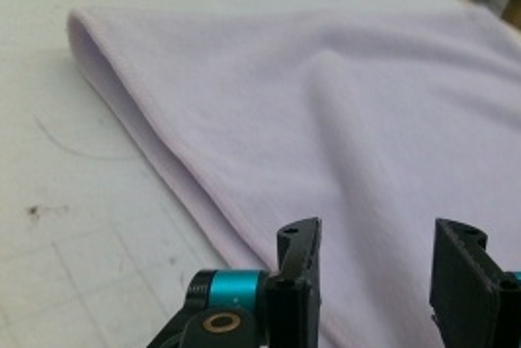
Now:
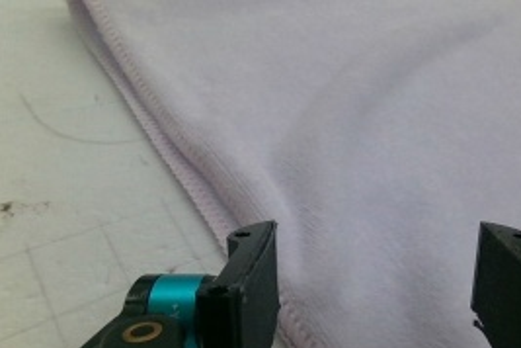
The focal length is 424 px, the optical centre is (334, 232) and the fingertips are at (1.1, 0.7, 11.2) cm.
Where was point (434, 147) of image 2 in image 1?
[384, 165]
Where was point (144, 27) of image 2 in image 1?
[147, 59]
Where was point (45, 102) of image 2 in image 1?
[57, 125]
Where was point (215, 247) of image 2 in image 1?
[206, 243]
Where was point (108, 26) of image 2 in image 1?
[117, 57]
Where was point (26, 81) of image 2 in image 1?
[39, 107]
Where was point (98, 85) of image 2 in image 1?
[100, 111]
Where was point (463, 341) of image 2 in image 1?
[422, 335]
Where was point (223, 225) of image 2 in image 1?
[212, 226]
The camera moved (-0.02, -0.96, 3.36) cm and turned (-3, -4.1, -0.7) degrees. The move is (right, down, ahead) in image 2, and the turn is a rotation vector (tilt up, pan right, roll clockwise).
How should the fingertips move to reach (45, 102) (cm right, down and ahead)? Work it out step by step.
Match in image 1: (57, 125)
Lens distortion: small
With the camera's turn undone = (57, 125) rotated by (3, 4.1, 0.7) degrees = (96, 103)
Parallax in x = 96 - 45 = 51 px
Pixels from centre = 96 - 334 = -238 px
Depth = (focal length * move right - pixels from centre * move ahead) / parallax = (424 * (-0.02) - (-238) * 3.36) / 51 = (-8.48 - (-799.68)) / 51 = 791.2 / 51 = 15.5 cm
Right of the camera = (x - centre x) * depth / focal length = (45 - 334) * 15.5 / 424 = -10.6 cm
Down from the camera = (y - centre y) * depth / focal length = (102 - 232) * 15.5 / 424 = -4.8 cm
Offset = (right, down, depth) - fingertips = (-10.6, -4.8, 15.5) - (1.1, 0.7, 11.2) = (-11.7, -5.5, 4.3) cm
If I closed now, would that point be between the fingertips? no
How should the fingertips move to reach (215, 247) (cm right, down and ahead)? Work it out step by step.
Match in image 1: (206, 243)
Lens distortion: small
With the camera's turn undone = (206, 243) rotated by (3, 4.1, 0.7) degrees = (238, 219)
Parallax in y = 219 - 247 = -28 px
Pixels from centre = 219 - 232 = -13 px
Depth = (focal length * move down - pixels from centre * move ahead) / parallax = (424 * (-0.96) - (-13) * 3.36) / (-28) = (-407.04 - (-43.68)) / (-28) = -363.36 / (-28) = 13.0 cm
Right of the camera = (x - centre x) * depth / focal length = (215 - 334) * 13.0 / 424 = -3.6 cm
Down from the camera = (y - centre y) * depth / focal length = (247 - 232) * 13.0 / 424 = 0.5 cm
Offset = (right, down, depth) - fingertips = (-3.6, 0.5, 13.0) - (1.1, 0.7, 11.2) = (-4.7, -0.2, 1.8) cm
If I closed now, would that point be between the fingertips? no
